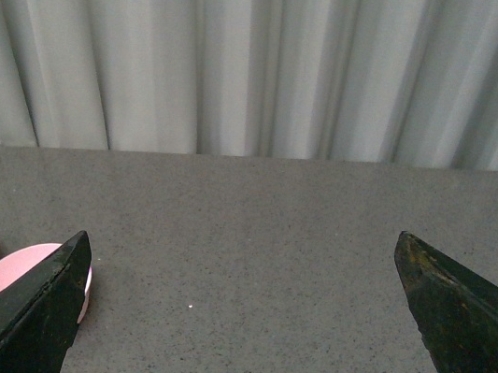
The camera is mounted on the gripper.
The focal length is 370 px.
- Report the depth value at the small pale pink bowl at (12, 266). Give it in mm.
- Approximately 423 mm.
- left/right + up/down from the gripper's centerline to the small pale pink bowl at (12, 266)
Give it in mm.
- Left 229 mm and down 252 mm.
